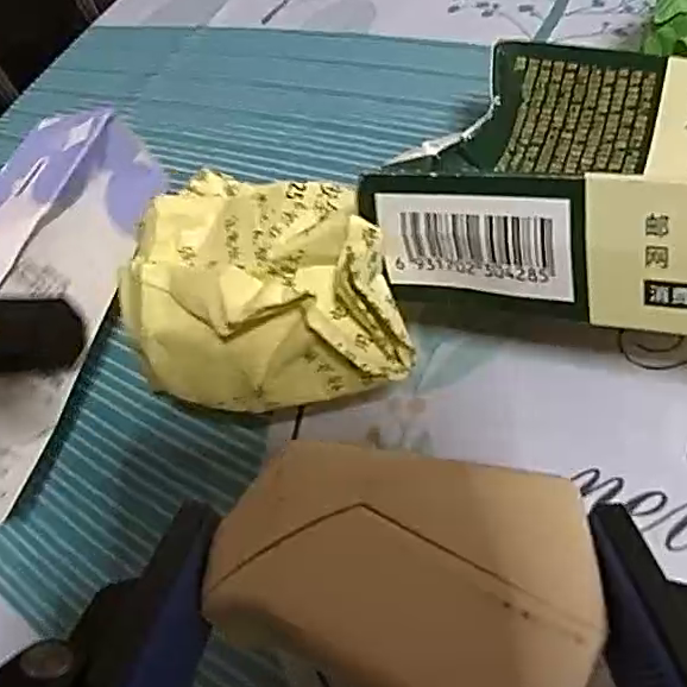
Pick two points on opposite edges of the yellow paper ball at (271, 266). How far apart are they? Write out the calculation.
Actual size: about 5.0 cm
Opposite edges: (258, 414), (280, 181)
Size in pixels = sqrt((280 - 258)^2 + (414 - 181)^2) = 234 px
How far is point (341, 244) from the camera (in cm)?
14.0
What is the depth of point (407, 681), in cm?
8.9
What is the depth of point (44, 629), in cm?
15.5
